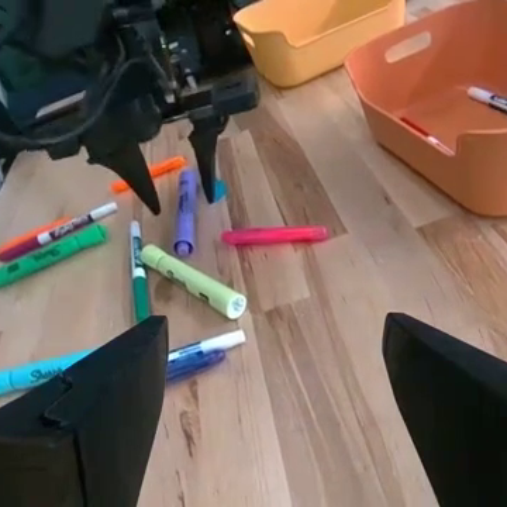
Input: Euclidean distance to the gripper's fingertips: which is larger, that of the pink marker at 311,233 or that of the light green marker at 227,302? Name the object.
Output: pink marker
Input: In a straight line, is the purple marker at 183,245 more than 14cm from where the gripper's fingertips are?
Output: Yep
